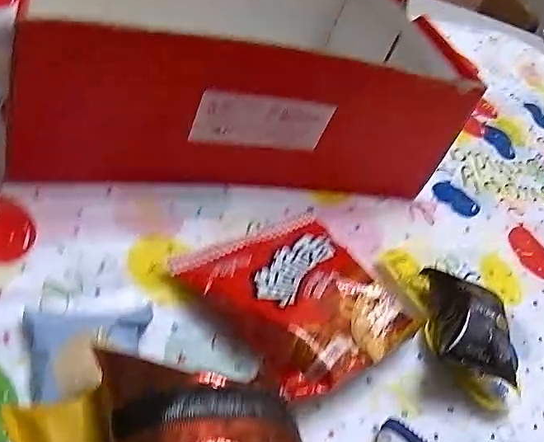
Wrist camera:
Input: How much distance separates the camera from pixel x=86, y=143? Roughly is fine.
Output: about 33 centimetres
Input: How much distance separates the camera from pixel x=344, y=190? Roughly is fine.
Output: about 42 centimetres
Input: How much distance separates the camera from pixel x=30, y=289? Roughly is fine.
Output: about 29 centimetres
Input: How much distance separates the camera from pixel x=85, y=286? Roughly is fine.
Output: about 30 centimetres
Input: How much distance separates the camera from pixel x=358, y=121? Roughly is fine.
Output: about 38 centimetres
